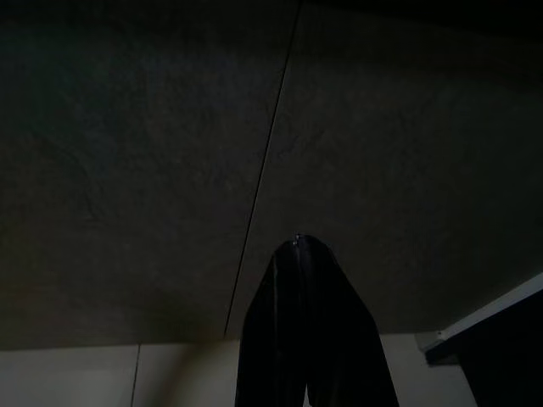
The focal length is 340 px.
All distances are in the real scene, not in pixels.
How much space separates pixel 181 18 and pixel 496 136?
0.31m

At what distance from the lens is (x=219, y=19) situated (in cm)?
22.3

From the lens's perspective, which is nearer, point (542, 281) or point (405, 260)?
point (405, 260)

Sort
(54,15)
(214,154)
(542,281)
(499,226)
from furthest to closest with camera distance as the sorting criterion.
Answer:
1. (542,281)
2. (499,226)
3. (214,154)
4. (54,15)

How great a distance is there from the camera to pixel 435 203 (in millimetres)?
415

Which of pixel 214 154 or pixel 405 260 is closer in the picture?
pixel 214 154

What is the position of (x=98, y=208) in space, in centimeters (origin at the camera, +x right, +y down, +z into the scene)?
(-18.4, 1.4, 35.8)

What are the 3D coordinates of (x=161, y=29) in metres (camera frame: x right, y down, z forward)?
(-0.074, -0.110, 0.225)

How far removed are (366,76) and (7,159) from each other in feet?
1.03

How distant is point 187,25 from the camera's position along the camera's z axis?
0.738 feet

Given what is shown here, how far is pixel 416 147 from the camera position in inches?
13.21

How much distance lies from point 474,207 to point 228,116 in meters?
0.33

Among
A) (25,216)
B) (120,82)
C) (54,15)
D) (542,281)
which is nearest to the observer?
(54,15)

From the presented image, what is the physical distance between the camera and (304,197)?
37.9 centimetres

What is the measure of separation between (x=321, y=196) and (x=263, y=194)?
6.5 cm

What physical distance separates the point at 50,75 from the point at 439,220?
444mm

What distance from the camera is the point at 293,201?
0.38 m

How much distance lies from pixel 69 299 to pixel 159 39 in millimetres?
461

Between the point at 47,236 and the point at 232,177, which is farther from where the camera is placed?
the point at 47,236

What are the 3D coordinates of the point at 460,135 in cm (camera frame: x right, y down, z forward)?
(17.9, -5.8, 32.8)

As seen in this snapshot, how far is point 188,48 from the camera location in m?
0.24

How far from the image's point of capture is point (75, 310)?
55.7 centimetres

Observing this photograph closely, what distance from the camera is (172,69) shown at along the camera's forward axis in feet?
0.81
